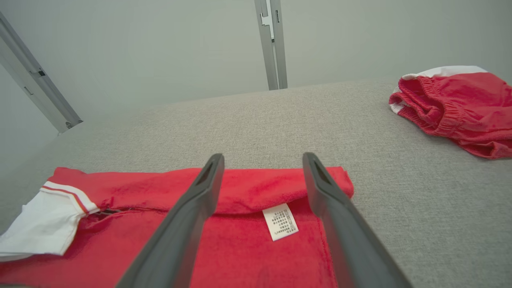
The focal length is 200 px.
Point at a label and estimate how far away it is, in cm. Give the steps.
Pixel: (281, 222)
Edge pixels: (267, 226), (293, 216)
Apparent span = √((293 − 267)² + (226 − 216)²) = 28 px
Physical span ≈ 2.6 cm
Depth = focal length × physical span ÷ apparent span = 200 × 2.6 ÷ 28 = 18.6 cm
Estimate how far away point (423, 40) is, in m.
0.611
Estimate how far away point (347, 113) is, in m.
0.315
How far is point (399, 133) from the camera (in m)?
0.259
